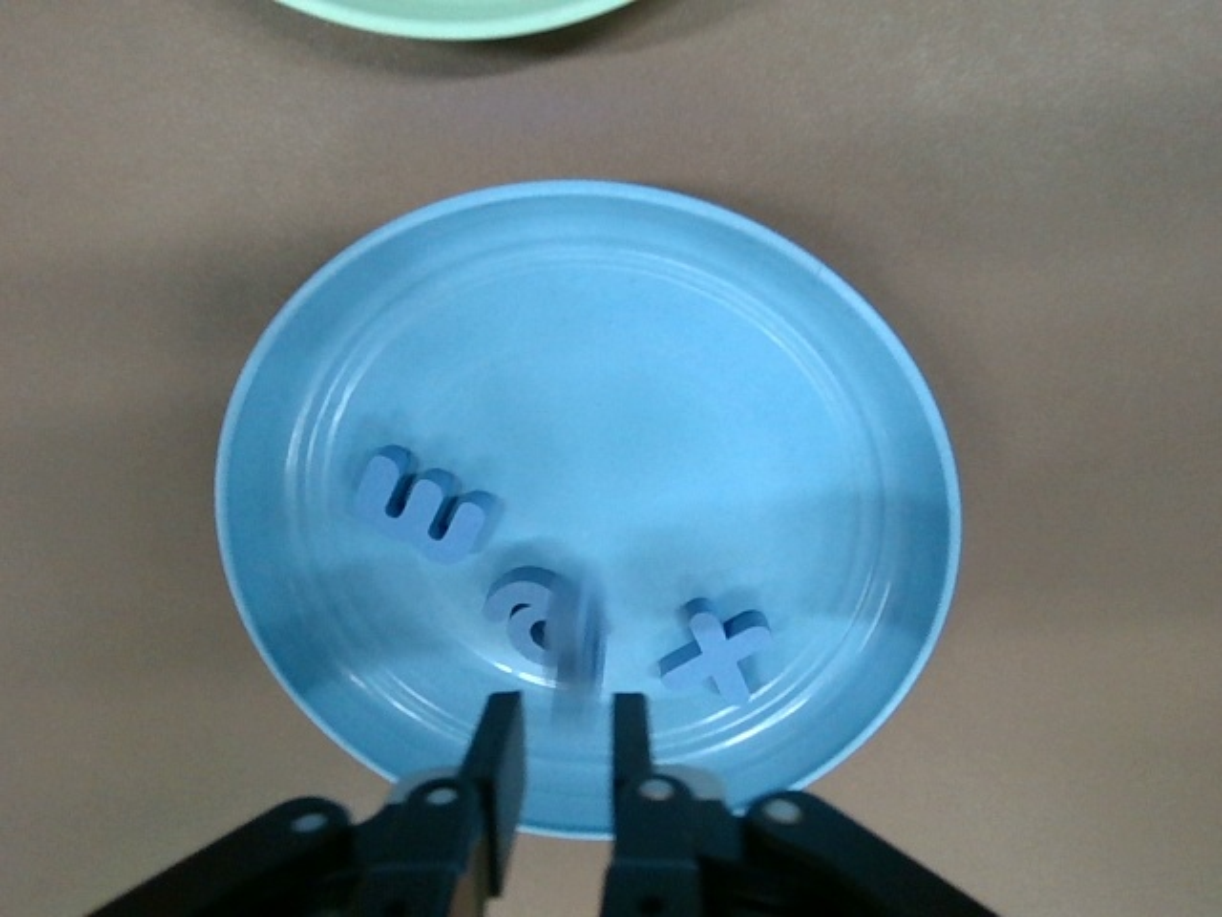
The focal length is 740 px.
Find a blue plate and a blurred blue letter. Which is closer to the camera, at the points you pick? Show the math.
Blue plate: at (573, 325), depth ~ 19.2 cm
Blurred blue letter: at (579, 650), depth ~ 22.8 cm
Compare the depths: 19.2 < 22.8
Closer to the camera: blue plate
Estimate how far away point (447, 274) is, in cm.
18.4
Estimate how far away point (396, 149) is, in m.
0.184
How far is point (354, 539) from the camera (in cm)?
21.9
